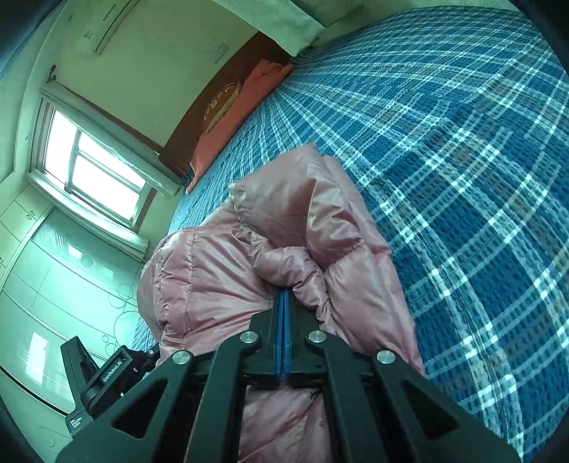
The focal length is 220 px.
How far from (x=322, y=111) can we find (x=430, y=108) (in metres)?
0.183

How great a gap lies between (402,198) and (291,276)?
79 millimetres

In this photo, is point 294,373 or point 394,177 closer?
point 294,373

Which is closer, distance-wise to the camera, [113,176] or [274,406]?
[274,406]

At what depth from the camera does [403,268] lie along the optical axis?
9.7cm

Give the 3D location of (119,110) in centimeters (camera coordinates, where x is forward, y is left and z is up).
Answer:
(122.6, 145.9, 112.0)

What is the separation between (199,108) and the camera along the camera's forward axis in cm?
134.4

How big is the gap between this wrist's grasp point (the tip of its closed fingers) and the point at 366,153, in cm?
12.7

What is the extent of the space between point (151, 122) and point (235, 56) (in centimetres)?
88.8

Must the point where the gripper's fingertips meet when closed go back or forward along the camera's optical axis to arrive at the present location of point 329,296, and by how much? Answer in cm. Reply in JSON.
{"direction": "back", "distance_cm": 3.0}

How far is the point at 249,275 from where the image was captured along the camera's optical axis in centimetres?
12.1

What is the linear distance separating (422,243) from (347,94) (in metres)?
0.249

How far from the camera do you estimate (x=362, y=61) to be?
0.273 meters

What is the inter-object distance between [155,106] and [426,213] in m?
2.006

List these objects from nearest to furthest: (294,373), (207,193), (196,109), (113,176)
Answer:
(294,373) → (207,193) → (196,109) → (113,176)

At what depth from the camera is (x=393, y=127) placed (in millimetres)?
148

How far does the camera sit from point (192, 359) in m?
0.066

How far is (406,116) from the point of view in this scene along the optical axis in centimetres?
14.0

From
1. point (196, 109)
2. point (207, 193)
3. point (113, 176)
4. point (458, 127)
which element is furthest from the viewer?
point (113, 176)

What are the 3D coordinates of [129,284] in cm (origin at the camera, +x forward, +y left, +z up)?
(198.0, 179.2, -51.0)

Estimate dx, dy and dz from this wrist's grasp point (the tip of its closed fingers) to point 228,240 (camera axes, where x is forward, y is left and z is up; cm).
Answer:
(0.4, 3.8, 3.6)

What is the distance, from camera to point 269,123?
19.20 inches

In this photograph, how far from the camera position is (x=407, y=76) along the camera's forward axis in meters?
0.161

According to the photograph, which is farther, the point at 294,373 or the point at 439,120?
the point at 439,120

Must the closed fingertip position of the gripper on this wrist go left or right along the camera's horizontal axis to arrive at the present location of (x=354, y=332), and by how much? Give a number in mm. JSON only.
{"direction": "right", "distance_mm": 28}

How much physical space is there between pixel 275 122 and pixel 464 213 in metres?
0.461

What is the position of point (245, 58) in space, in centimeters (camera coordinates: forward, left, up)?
(114.3, 30.0, 129.1)
